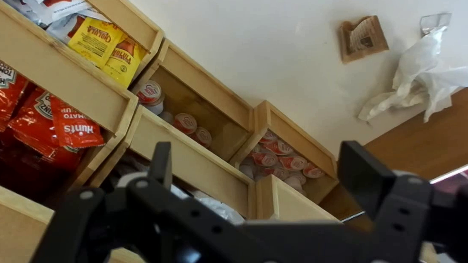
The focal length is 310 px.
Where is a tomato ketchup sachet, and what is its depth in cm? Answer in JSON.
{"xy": [77, 129], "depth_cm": 24.1}
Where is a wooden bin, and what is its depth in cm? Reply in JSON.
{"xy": [232, 114], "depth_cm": 40.7}
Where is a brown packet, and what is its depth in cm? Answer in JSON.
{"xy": [363, 40], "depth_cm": 35.2}
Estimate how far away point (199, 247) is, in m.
0.080
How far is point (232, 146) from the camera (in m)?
0.419
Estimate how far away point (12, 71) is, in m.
0.237
